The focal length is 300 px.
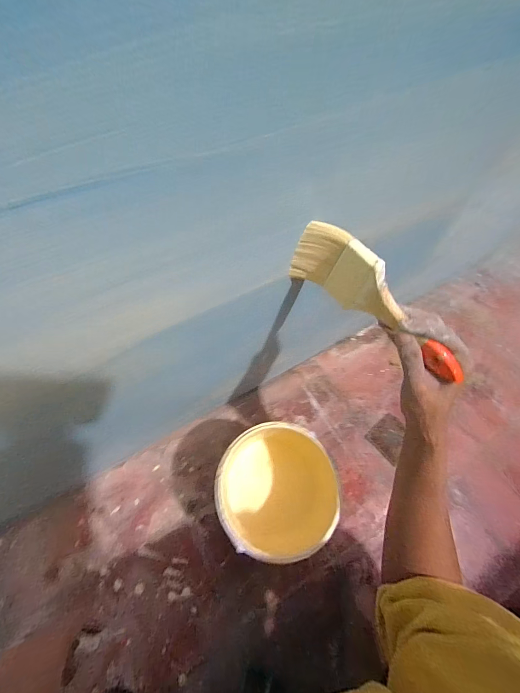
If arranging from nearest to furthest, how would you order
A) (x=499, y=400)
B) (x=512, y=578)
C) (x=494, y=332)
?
(x=512, y=578) → (x=499, y=400) → (x=494, y=332)

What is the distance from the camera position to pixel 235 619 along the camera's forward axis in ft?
1.704

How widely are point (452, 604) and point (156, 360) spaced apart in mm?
376

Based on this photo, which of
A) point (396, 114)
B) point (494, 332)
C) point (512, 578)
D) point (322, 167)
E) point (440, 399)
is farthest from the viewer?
point (494, 332)

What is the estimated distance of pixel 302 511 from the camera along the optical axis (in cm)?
55.3

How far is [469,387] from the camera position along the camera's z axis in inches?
26.83

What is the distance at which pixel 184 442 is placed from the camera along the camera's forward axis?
0.624 metres

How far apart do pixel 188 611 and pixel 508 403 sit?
2.532ft

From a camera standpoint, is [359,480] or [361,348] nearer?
[359,480]

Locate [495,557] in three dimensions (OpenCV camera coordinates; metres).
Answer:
(0.438, 0.392, 0.551)

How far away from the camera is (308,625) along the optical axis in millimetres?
512

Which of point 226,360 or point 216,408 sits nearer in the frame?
point 226,360

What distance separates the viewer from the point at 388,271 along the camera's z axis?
0.537 meters

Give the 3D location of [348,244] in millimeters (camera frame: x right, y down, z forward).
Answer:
(86, -99, 289)

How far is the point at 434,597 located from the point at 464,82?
56.3 centimetres

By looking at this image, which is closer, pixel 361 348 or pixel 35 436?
pixel 35 436

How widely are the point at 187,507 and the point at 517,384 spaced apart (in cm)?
77.8

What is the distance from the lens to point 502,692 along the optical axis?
194 millimetres

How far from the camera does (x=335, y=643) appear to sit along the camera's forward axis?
0.496m

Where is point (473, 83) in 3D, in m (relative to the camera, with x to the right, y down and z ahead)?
(0.248, -0.305, 0.345)

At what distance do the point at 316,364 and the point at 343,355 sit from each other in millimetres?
75

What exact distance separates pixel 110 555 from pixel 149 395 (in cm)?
36.2

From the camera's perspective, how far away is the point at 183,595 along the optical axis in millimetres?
528
